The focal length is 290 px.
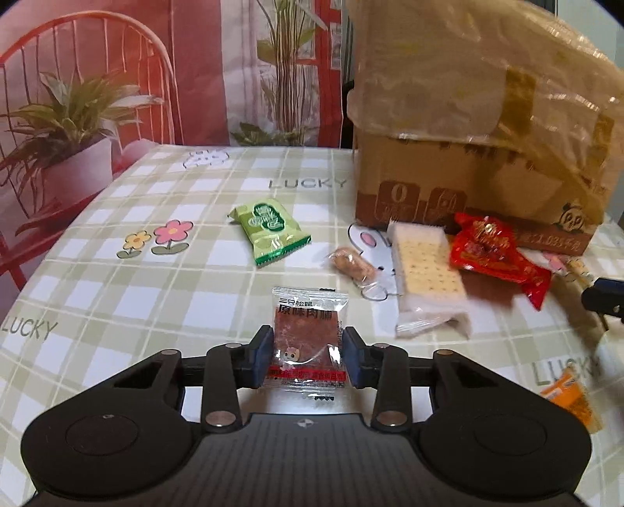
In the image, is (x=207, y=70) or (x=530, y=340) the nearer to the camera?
(x=530, y=340)

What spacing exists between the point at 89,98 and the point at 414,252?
54.0cm

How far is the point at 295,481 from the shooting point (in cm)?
4.2

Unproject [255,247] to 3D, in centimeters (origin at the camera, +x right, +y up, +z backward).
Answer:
(-4.3, 1.4, -23.0)

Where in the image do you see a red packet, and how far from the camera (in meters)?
(493, 250), 0.213 meters

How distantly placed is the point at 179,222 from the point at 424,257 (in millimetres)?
235

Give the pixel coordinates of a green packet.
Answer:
(269,230)

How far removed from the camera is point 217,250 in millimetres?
245

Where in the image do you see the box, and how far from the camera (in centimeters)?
(480, 156), 19.3 centimeters

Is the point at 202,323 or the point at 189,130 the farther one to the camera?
the point at 189,130

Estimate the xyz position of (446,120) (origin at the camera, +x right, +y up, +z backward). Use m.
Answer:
(0.102, 0.107, -0.180)

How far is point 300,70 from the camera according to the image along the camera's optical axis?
24.88 inches

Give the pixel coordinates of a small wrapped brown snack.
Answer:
(351, 263)

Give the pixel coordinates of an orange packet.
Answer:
(571,398)

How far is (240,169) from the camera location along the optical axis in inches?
14.36

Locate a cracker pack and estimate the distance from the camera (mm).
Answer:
[427, 273], 197 mm

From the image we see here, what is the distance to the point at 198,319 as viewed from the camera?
19.1 centimetres

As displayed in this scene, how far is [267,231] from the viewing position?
23.8 centimetres

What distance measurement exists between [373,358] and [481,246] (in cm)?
17.1

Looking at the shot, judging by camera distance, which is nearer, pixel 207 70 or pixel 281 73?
pixel 207 70

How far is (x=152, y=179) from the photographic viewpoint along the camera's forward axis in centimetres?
36.3

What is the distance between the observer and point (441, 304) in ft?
0.583

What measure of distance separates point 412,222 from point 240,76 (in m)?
0.529
